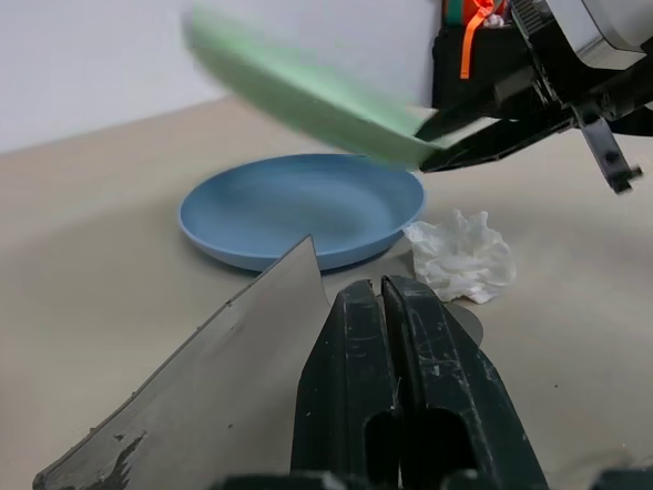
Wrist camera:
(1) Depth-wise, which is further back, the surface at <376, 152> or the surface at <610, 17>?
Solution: The surface at <376, 152>.
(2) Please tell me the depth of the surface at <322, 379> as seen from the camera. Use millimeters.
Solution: 66 millimetres.
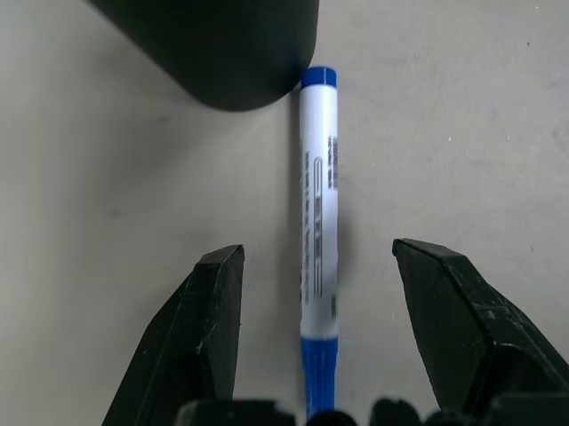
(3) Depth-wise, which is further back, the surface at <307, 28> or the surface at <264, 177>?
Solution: The surface at <264, 177>.
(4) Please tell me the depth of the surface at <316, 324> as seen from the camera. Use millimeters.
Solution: 117 millimetres.
